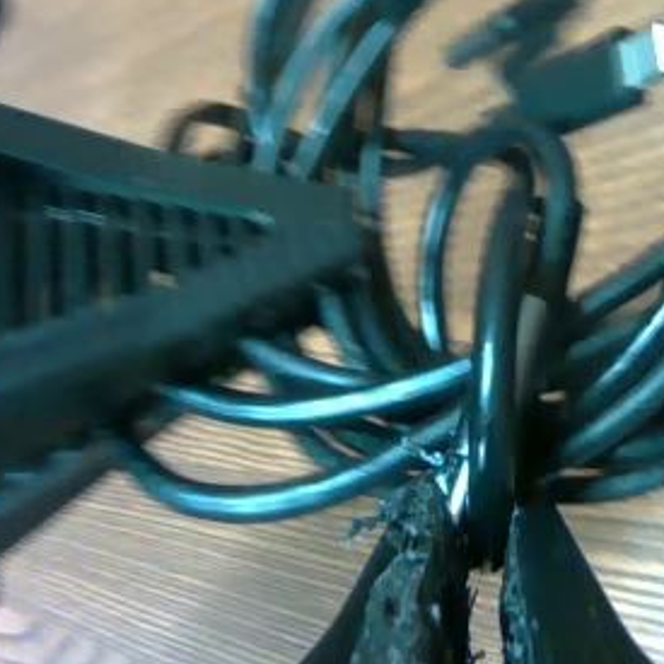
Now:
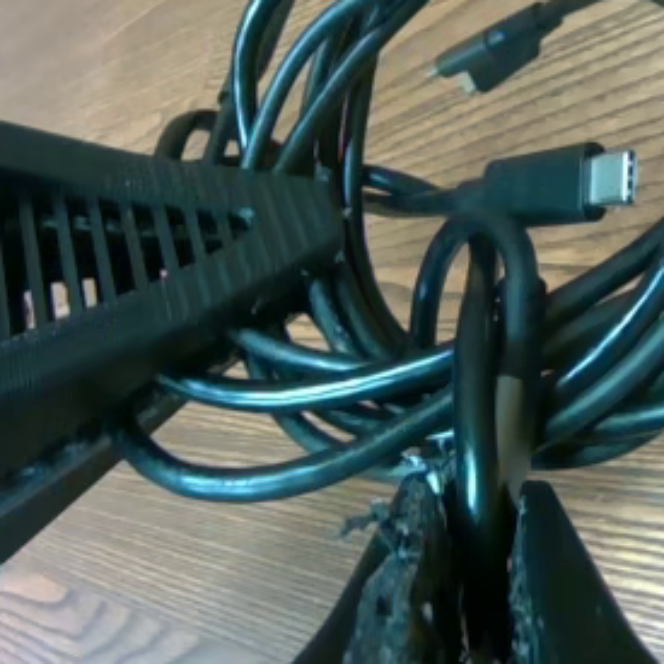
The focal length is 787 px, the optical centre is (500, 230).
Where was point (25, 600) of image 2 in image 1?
out of view
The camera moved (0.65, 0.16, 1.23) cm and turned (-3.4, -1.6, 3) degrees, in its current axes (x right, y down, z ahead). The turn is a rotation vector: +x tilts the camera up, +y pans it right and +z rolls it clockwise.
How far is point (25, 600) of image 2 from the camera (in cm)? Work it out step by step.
Match in image 1: out of view, so can't triangulate
Estimated depth ≈ 45.9 cm
